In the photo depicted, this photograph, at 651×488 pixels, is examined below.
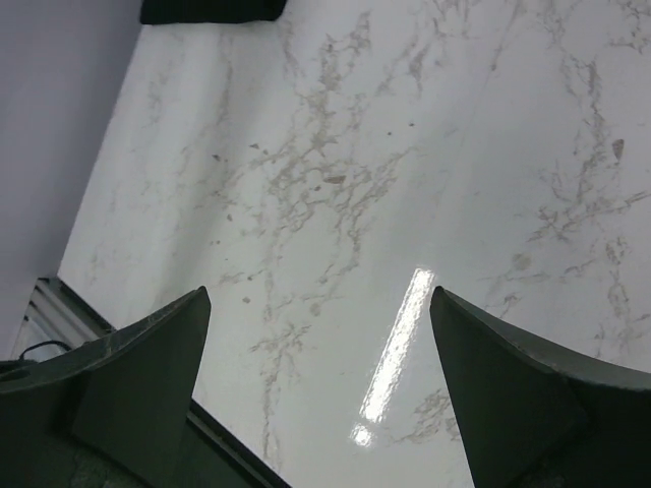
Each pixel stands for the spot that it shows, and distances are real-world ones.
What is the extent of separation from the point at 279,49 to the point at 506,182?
0.320 metres

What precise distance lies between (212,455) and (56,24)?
0.668 metres

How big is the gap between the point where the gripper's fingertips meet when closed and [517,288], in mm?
223

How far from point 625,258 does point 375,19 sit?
32.5 cm

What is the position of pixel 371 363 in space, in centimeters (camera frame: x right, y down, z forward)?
(4.4, 10.8, 36.3)

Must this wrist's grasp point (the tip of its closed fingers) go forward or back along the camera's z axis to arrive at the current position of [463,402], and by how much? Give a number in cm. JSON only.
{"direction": "back", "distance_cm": 3.2}

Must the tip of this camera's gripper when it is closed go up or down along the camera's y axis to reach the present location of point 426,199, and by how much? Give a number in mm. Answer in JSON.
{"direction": "up", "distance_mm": 62}

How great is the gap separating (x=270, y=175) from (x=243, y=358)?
0.210 m

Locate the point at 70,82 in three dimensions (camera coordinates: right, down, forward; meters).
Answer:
(-0.418, -0.268, 0.650)

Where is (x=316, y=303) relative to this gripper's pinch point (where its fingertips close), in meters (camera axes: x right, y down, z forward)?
(-0.005, 0.038, 0.254)

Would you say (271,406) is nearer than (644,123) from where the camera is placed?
No

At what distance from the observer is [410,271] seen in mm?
357

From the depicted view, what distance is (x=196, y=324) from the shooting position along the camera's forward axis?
0.136m

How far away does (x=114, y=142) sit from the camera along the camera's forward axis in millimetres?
651

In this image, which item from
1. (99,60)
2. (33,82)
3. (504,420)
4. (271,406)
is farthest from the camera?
(99,60)

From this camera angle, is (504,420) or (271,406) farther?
(271,406)

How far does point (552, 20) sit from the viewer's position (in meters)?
0.325

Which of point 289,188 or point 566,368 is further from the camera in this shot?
point 289,188

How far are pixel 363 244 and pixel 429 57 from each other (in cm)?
19.0

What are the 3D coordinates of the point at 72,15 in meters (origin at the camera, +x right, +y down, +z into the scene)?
(-0.397, -0.363, 0.622)

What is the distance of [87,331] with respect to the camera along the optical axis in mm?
606

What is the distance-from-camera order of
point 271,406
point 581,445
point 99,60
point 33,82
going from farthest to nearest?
point 99,60, point 33,82, point 271,406, point 581,445

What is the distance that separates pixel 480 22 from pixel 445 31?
3.2cm

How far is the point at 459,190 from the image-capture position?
0.345 metres

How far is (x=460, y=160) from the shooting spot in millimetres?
348

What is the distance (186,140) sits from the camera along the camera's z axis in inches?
21.74

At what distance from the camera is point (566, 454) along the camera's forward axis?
0.068 meters
